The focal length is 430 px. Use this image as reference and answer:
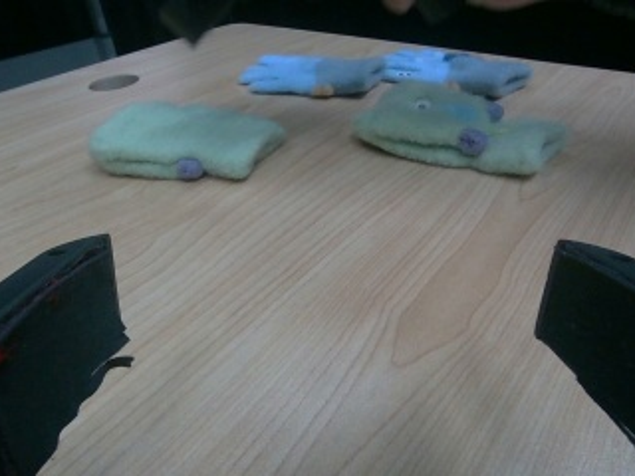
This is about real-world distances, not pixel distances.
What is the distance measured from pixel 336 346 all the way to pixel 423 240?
7.5 centimetres

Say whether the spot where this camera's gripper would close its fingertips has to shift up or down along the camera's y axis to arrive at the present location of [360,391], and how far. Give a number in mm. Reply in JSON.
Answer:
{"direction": "down", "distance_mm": 44}

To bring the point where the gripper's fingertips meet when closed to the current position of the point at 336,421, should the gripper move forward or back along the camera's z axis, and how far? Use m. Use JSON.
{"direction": "forward", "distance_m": 0.022}

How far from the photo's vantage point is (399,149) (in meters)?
0.27

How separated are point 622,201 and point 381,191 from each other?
12.1 centimetres

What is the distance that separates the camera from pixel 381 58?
384 mm

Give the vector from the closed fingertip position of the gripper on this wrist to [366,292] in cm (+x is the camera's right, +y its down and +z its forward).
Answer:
(1.8, 1.5, 6.7)

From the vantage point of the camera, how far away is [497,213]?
8.79 inches

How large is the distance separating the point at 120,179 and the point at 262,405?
0.611 ft

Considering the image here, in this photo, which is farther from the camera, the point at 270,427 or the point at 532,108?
the point at 532,108

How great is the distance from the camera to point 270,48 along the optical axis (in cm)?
49.1

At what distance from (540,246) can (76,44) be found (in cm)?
188.3

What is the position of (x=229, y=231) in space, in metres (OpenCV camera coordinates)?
(-0.045, -0.003, 0.216)

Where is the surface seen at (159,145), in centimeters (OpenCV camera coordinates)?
(-9.5, -5.6, 25.4)

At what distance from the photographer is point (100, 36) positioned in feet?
5.14

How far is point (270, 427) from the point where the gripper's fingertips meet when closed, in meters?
0.06

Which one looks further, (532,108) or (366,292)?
(532,108)

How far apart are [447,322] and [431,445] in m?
0.05

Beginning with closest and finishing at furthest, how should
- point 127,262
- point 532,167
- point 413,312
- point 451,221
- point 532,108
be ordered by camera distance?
1. point 413,312
2. point 127,262
3. point 451,221
4. point 532,167
5. point 532,108

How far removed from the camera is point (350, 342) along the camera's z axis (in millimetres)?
160

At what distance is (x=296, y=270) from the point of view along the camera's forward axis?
0.19 metres

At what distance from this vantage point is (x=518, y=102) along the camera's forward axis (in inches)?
13.38

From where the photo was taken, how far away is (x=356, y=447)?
0.13 m

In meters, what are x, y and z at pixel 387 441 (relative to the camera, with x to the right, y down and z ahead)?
(0.021, 0.061, 0.131)

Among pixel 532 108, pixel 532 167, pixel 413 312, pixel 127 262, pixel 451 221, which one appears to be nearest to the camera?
pixel 413 312

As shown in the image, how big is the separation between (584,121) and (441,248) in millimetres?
184

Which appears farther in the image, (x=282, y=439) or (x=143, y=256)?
(x=143, y=256)
